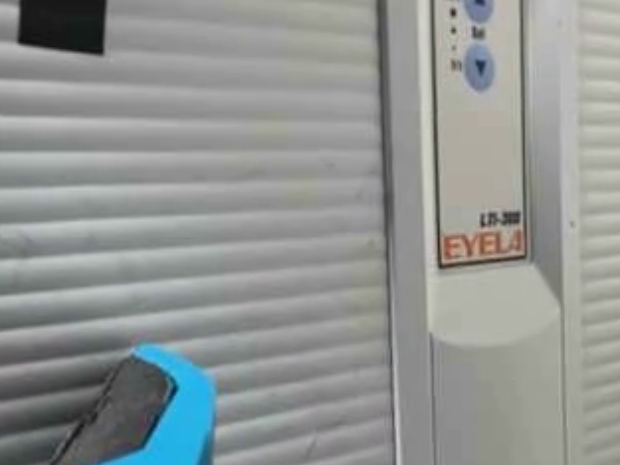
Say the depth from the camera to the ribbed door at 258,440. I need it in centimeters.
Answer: 11.3 cm, roughly.
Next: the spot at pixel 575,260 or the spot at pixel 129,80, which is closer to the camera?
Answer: It looks like the spot at pixel 129,80 is nearer.
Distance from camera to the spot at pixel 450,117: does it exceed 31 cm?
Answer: No
